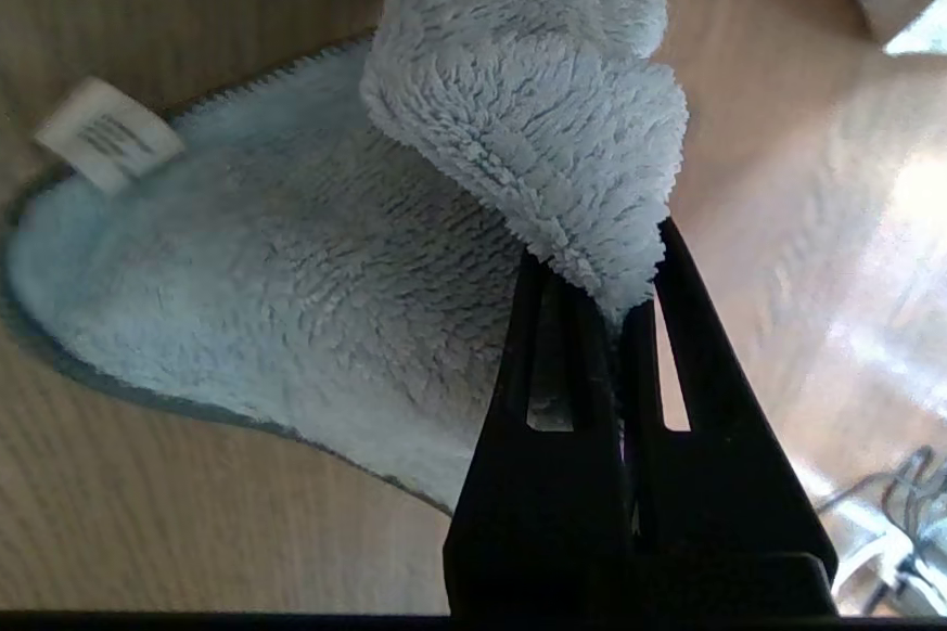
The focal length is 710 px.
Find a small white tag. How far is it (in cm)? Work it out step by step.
Location: (106, 133)
Endpoints: (83, 176), (138, 102)
Span in pixels = sqrt((138 - 83)^2 + (176 - 102)^2) = 92 px
Real span ≈ 2.4 cm
Distance from the camera = focal length * real span / span in pixels = 710 * 2.4 / 92 = 18.5 cm
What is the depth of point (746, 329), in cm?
46.4
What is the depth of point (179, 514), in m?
0.256
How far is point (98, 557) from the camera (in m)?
0.243
